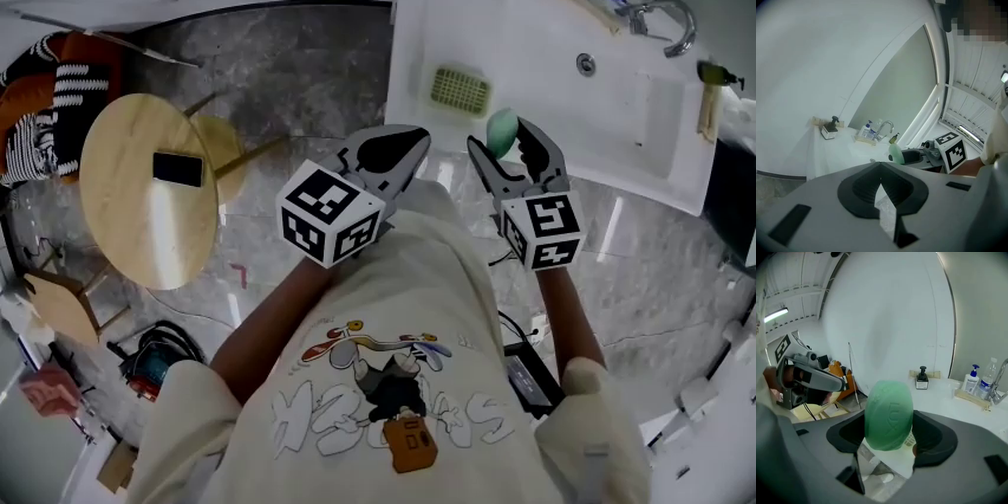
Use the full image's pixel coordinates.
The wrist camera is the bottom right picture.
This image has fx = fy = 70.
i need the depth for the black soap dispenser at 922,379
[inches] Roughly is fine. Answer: It's roughly 15 in from the lens.
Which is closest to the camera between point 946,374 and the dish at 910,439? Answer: That's the dish at 910,439.
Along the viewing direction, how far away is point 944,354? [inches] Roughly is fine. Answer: I'd estimate 13 in.
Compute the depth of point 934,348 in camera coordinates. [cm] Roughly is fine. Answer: Approximately 35 cm.
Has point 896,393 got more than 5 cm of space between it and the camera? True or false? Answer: True.
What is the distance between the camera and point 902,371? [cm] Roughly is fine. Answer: 59 cm from the camera.
